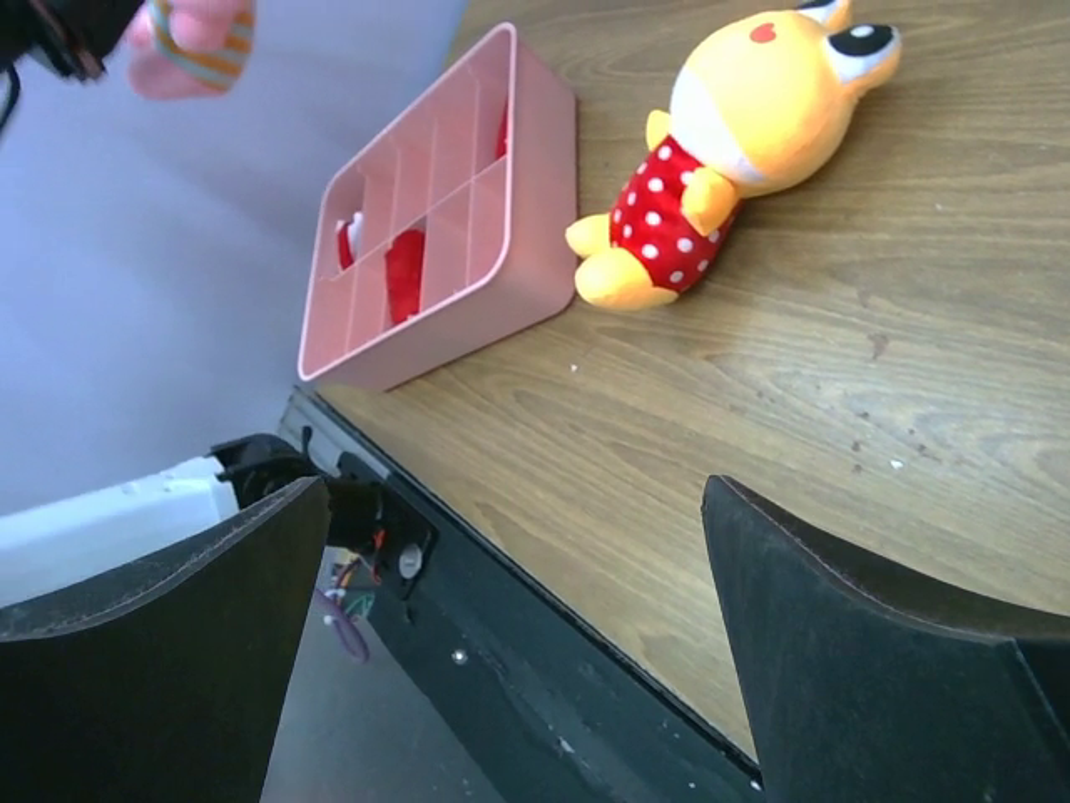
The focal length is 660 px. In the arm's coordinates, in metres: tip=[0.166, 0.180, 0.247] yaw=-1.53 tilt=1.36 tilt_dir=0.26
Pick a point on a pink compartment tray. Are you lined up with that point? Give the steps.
Pink compartment tray: at (437, 219)
Going straight down, the gripper lands at: (887, 582)
Offset right in the image ≈ -0.270 m
Offset up in the image ≈ 0.320 m
Image right, in the arm's axes = (cos(yaw), sin(yaw)) = (cos(-1.53), sin(-1.53)) = (0.041, -0.999)
Image up, in the arm's axes = (-sin(yaw), cos(yaw)) = (0.999, 0.041)
Move = offset right * image right + offset up * image up = -0.270 * (0.041, -0.999) + 0.320 * (0.999, 0.041) = (0.309, 0.283) m
New position = tip + move = (0.166, 0.180) + (0.309, 0.283) = (0.475, 0.463) m
Length of the move = sqrt(0.309^2 + 0.283^2) = 0.419 m
Lined up (within 0.02 m)? 0.419 >= 0.02, so no
